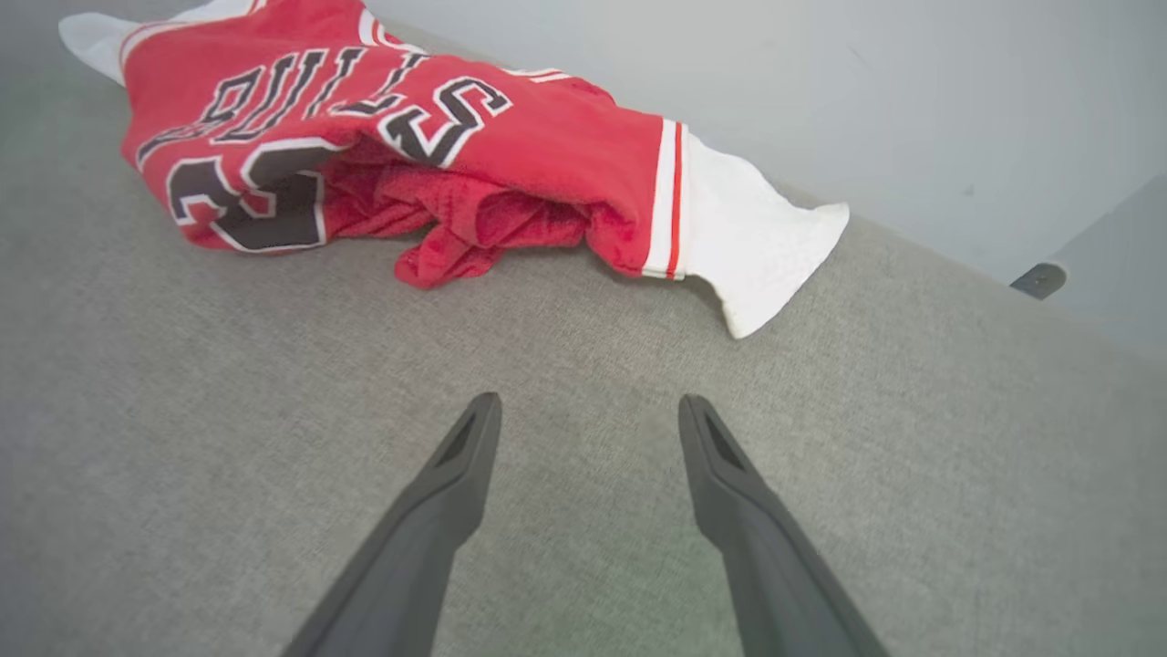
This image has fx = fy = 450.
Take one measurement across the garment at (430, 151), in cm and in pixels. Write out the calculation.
Physical size ≈ 39.2 cm
Edges: (128, 95), (842, 228)
Size in pixels = √((842 − 128)² + (228 − 95)²) = 726 px
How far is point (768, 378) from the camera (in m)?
0.209
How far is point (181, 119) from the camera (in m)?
0.203
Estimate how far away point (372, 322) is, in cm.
19.7
